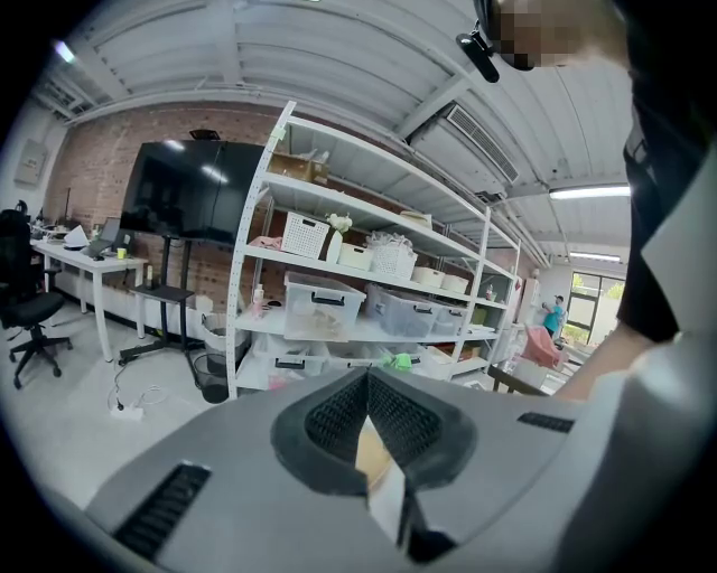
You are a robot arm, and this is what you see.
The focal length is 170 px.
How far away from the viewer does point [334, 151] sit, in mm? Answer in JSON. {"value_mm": 1050}
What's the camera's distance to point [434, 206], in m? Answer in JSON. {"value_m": 1.602}
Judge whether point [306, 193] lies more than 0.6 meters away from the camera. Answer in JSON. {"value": true}
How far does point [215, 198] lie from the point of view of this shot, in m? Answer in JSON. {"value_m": 0.832}
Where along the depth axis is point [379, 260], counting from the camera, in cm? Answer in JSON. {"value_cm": 123.3}
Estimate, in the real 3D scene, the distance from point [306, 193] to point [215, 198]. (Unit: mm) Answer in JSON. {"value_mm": 642}
